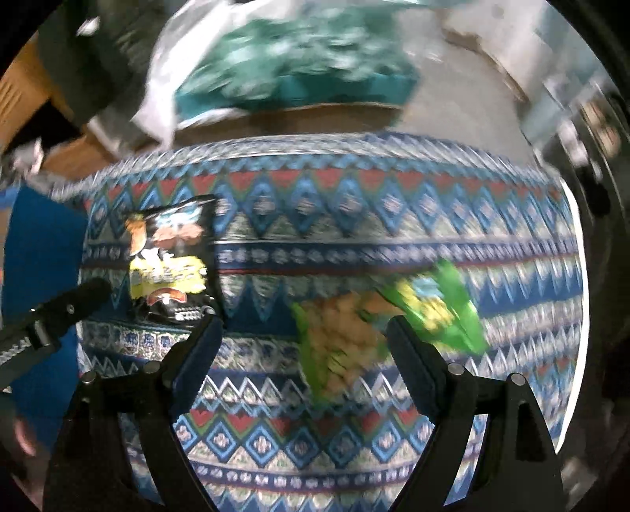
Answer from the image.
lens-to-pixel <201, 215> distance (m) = 0.18
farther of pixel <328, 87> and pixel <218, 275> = pixel <328, 87>
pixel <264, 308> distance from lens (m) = 0.19
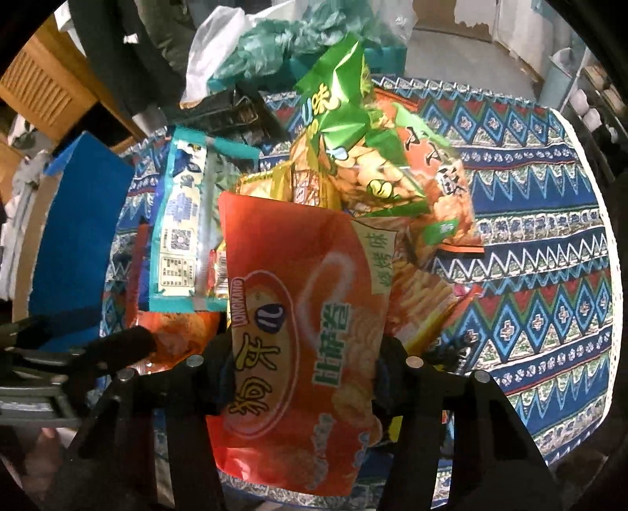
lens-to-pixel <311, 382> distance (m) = 0.09
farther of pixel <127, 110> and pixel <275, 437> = pixel <127, 110>
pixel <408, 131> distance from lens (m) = 0.14
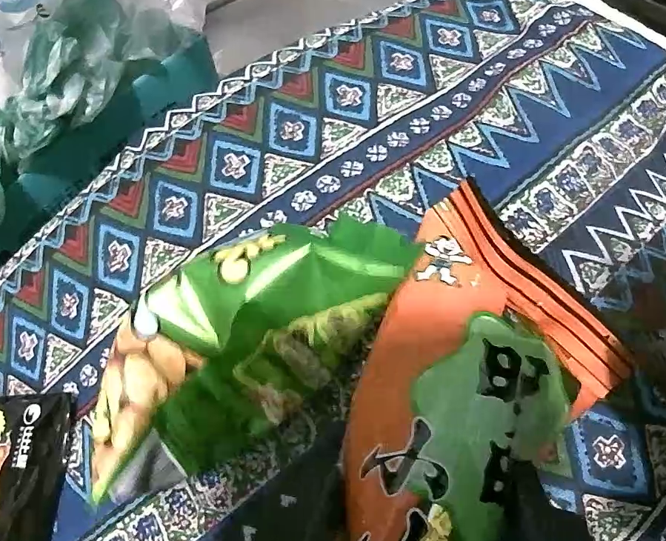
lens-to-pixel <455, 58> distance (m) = 0.24
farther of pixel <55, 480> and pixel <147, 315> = pixel <55, 480>
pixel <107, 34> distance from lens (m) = 0.29
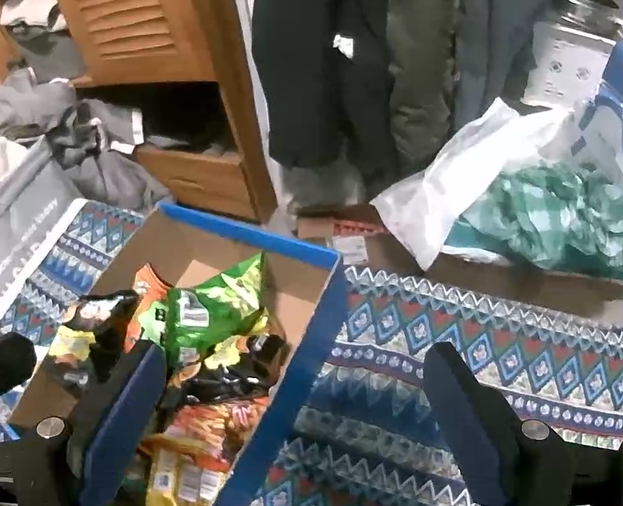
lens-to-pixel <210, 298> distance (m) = 0.35
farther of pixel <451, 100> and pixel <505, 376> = pixel <451, 100>
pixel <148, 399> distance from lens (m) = 0.09
